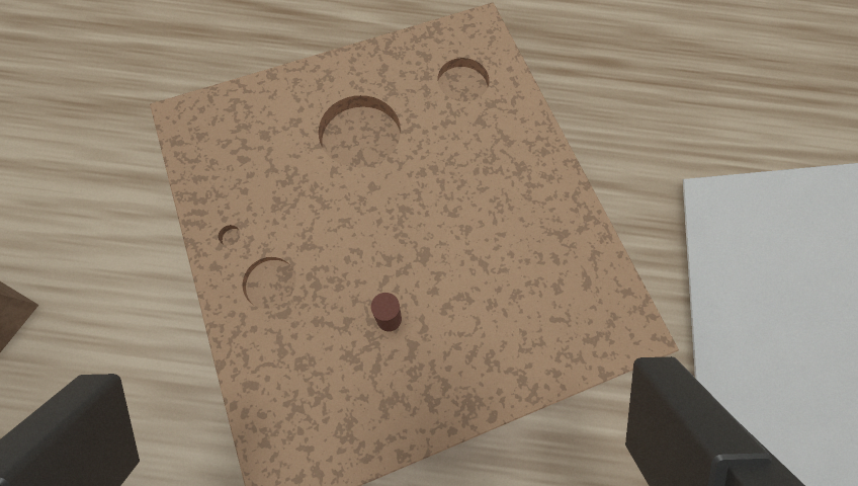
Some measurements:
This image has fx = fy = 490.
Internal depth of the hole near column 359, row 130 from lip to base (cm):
0.8
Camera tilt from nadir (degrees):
18
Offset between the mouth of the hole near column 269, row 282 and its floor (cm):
0.4
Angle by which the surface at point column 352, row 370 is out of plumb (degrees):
90
